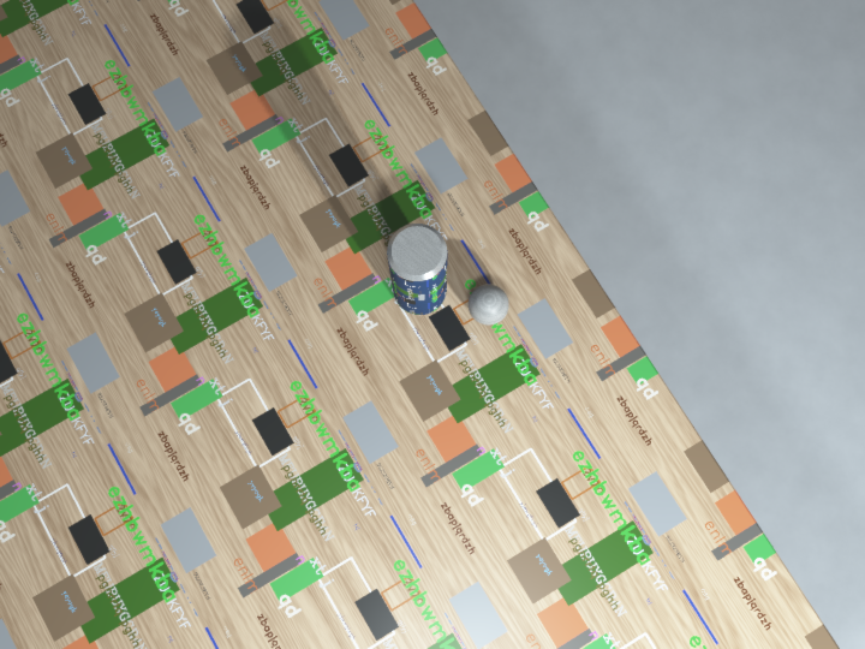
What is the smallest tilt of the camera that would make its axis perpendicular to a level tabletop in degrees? about 13 degrees
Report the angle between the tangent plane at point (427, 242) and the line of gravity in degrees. about 90 degrees
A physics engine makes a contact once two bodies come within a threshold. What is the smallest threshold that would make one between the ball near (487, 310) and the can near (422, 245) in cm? about 2 centimeters
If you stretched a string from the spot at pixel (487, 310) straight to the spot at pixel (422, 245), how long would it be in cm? about 12 centimeters
